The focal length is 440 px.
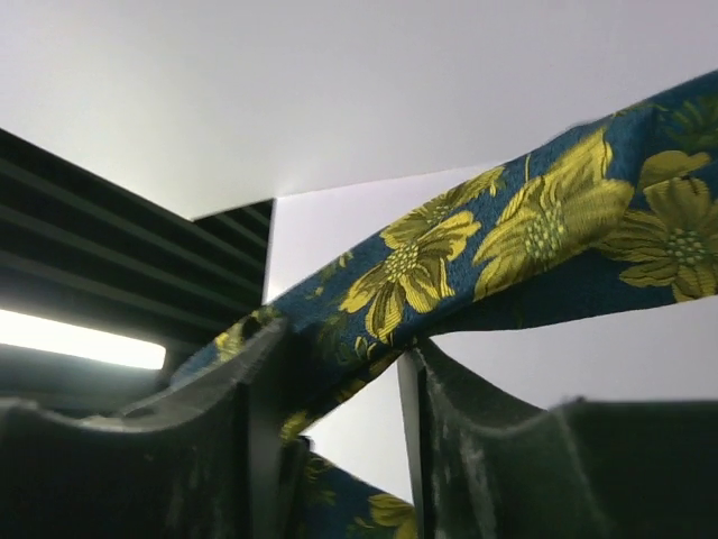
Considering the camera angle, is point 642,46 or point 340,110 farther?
point 340,110

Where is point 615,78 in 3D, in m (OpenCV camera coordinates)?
(0.355, -0.273, 0.611)

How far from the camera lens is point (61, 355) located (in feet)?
5.38

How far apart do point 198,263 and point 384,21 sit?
6.842 ft

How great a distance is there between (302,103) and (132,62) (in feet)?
0.81

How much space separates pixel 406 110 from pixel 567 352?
46.1 centimetres

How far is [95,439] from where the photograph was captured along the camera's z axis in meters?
0.04

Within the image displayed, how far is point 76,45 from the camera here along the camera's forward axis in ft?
1.97

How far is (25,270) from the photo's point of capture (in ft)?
5.21

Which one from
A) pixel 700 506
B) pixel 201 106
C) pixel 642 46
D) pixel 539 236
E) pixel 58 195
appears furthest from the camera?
pixel 58 195

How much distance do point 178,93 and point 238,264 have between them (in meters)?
2.11

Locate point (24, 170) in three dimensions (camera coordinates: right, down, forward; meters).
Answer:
(-1.199, -0.363, 1.537)

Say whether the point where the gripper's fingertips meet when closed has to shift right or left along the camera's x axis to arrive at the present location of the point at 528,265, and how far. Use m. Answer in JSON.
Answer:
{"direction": "right", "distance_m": 0.049}

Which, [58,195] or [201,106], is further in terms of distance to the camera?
[58,195]

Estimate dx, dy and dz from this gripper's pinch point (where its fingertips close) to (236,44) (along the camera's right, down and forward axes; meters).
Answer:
(-0.165, -0.327, 0.438)

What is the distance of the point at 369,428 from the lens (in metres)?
0.78

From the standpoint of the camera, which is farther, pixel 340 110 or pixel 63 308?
pixel 63 308

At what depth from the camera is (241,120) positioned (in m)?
0.75

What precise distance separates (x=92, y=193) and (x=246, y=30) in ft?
5.08

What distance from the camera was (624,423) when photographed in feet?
0.11

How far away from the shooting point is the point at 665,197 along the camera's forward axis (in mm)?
122

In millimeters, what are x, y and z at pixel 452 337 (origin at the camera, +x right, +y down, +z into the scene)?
(158, 113, 772)

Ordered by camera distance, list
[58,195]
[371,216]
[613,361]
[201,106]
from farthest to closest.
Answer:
[58,195], [371,216], [201,106], [613,361]

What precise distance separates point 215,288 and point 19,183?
1.15 m

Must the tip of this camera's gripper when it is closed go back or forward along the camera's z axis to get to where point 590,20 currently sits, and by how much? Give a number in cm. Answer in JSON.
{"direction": "forward", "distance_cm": 37.9}

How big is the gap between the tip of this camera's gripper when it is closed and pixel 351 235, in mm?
784

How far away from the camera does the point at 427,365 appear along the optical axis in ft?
0.33
